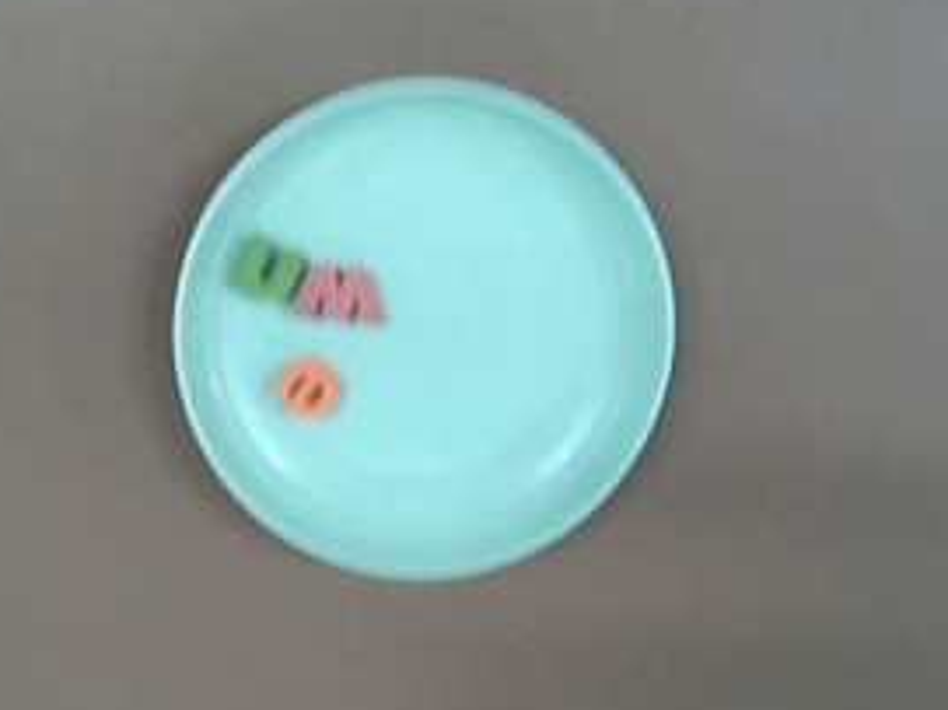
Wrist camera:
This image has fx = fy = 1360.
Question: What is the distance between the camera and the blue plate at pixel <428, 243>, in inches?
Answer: 21.5 in.

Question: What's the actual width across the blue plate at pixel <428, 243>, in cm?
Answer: 19.7 cm.

